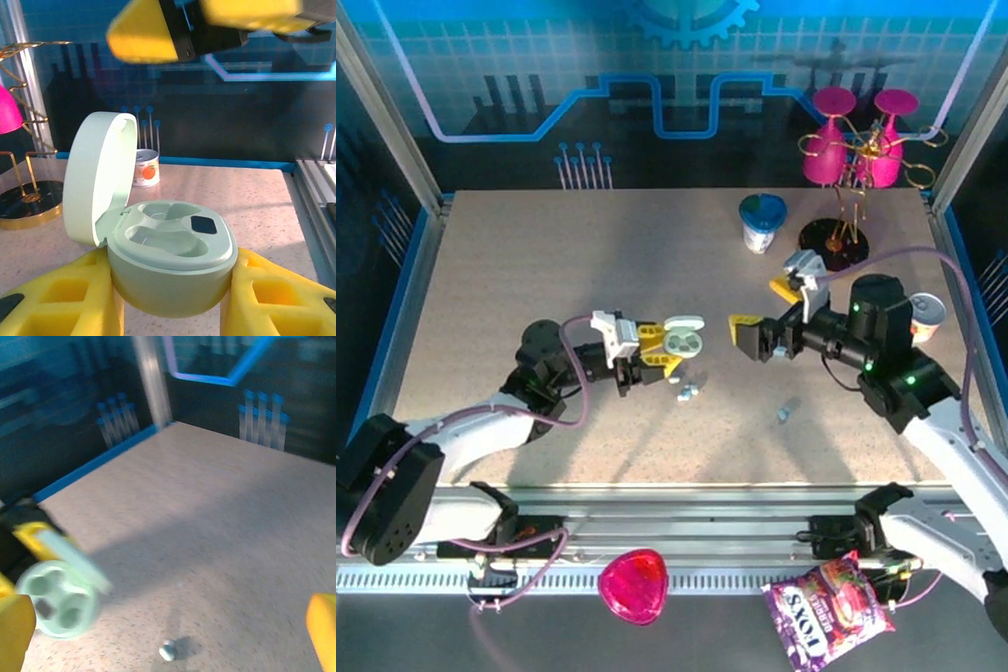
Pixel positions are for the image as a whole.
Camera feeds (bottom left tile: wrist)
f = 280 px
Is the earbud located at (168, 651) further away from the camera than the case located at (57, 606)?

Yes.

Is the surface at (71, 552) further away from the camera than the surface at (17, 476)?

No.

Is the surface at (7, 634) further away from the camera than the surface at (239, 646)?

No.

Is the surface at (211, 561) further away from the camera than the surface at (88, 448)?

No.

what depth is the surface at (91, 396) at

About 77.2cm.

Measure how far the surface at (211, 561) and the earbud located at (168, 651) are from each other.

About 16.4cm.

